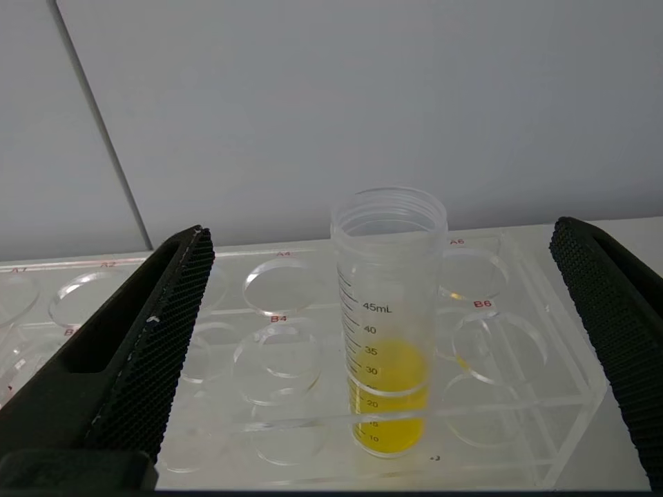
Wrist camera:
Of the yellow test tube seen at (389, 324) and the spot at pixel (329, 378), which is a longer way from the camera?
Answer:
the spot at pixel (329, 378)
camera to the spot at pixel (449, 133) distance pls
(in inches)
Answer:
11.2 inches
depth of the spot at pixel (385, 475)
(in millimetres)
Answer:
181 millimetres
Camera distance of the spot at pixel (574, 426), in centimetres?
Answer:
18.5 centimetres
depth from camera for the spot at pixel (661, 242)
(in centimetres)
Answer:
29.0 centimetres
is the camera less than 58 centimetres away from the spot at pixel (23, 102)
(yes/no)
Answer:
yes
